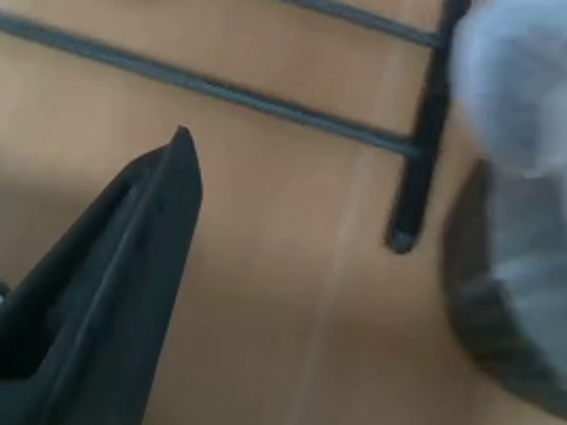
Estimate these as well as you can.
What's the camera's distance to the surface at 155,123?
0.790 meters
The surface at 519,22 closer than the surface at 396,231?
yes
What's the depth of the surface at 231,191 in this frame?
0.778 meters
What depth would a depth sensor at the camera report for the surface at 481,337?
0.693 meters
Depth of the surface at 489,417 from the viewer?
0.734 meters
